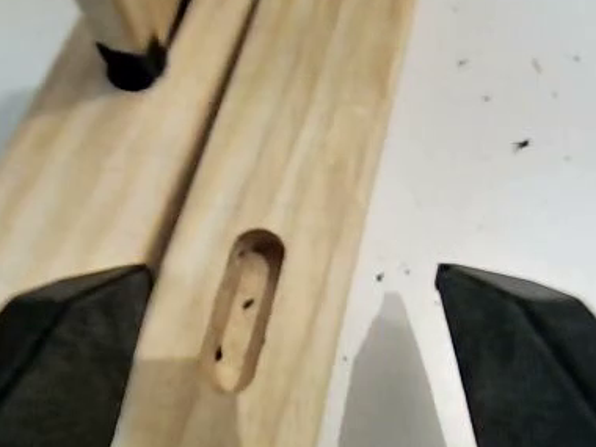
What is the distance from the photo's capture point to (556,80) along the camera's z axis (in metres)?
0.14

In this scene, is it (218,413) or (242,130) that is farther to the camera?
(242,130)

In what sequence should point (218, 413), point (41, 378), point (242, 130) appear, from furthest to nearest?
point (242, 130), point (218, 413), point (41, 378)

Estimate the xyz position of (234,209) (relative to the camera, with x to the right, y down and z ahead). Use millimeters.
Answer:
(-14, -3, 104)

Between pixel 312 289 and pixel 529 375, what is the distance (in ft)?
0.14

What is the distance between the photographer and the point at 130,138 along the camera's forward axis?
0.360 ft

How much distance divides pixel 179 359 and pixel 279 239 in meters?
0.03

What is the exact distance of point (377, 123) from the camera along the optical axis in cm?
11.4

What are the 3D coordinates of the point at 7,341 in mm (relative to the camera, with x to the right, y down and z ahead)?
(-39, 16, 62)

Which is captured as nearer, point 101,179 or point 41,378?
point 41,378

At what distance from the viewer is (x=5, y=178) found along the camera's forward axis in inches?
4.12

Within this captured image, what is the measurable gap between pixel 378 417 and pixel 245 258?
0.148 feet

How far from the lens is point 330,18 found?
12.7 centimetres

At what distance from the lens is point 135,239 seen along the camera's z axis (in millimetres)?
100

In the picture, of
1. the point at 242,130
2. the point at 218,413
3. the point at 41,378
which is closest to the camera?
the point at 41,378

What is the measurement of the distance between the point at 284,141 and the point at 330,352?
0.05 meters

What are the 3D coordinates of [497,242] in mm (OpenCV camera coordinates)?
(49, 5, 120)

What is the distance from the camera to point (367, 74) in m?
0.12

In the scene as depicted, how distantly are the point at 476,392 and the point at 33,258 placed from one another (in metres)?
0.09

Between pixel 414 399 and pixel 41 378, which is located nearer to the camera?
pixel 41 378

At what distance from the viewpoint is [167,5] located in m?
0.12

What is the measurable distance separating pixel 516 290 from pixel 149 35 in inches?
3.60

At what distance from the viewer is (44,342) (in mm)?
62
